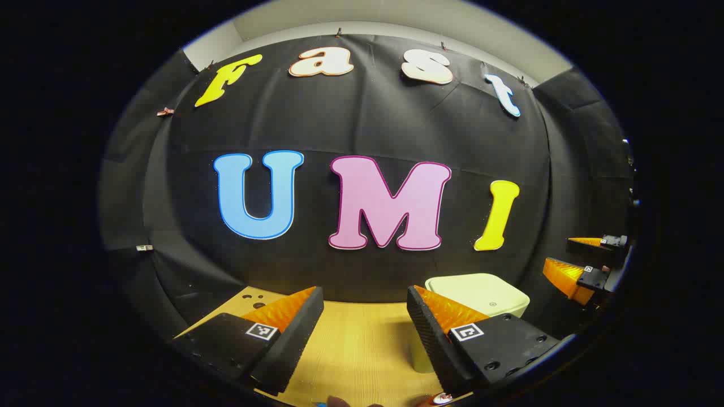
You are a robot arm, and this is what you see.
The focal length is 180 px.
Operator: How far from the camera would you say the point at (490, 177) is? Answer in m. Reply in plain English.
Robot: 0.497 m from the camera.
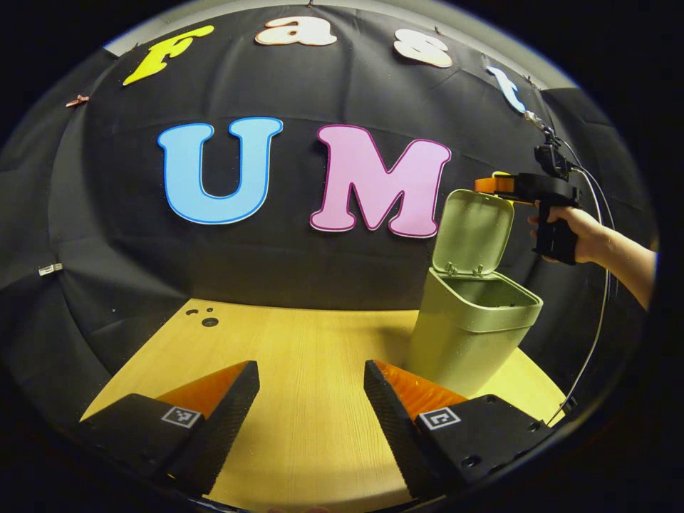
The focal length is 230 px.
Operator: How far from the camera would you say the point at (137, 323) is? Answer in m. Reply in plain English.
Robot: 0.500 m from the camera.
